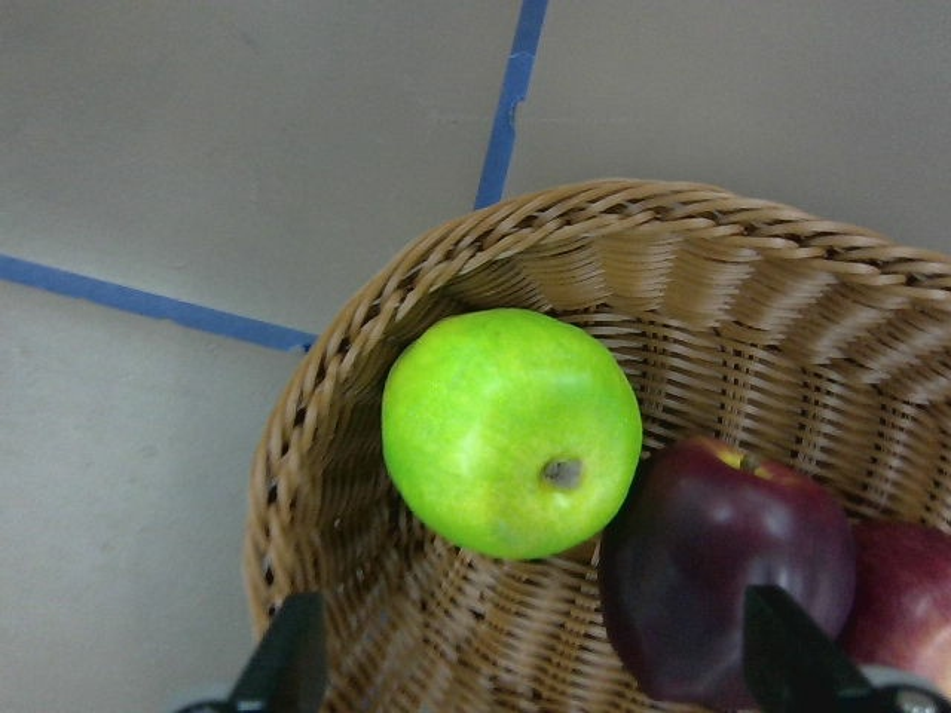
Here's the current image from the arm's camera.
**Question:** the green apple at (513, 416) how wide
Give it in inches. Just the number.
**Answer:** 3.2

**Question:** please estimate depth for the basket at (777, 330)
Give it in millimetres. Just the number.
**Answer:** 253

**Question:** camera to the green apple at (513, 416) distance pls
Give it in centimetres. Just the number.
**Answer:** 20.1

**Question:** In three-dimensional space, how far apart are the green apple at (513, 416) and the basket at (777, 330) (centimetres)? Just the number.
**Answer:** 11.6

